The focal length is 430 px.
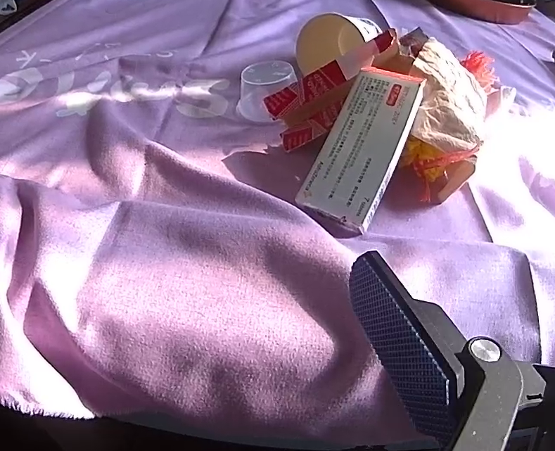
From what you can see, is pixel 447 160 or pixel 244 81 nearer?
pixel 447 160

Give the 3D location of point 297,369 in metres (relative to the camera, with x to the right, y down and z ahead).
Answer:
(0.011, 0.064, 0.185)

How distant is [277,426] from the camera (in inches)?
7.25

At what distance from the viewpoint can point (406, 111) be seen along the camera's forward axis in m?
0.252

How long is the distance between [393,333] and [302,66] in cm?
32.9

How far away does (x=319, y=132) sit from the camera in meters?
0.298

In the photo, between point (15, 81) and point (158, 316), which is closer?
point (158, 316)

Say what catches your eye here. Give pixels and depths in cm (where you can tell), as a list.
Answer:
- purple cloth [103, 193]
- tipped paper cup [335, 41]: 34.9 cm
- long white carton [360, 147]: 25.4 cm
- clear plastic cup [269, 91]

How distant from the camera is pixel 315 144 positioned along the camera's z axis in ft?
1.038

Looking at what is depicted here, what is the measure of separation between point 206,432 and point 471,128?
0.770 ft

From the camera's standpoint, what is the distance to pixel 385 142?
0.821ft

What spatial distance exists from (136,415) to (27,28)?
1.641 ft

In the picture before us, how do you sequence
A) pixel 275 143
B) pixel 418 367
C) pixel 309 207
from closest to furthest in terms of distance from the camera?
pixel 418 367 < pixel 309 207 < pixel 275 143

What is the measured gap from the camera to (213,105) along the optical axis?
1.137ft

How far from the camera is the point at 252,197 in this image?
0.814ft

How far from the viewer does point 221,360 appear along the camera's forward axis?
18.5cm

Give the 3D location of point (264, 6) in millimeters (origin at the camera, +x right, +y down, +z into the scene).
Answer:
(-8, -308, 563)

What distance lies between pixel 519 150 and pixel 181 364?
311 mm
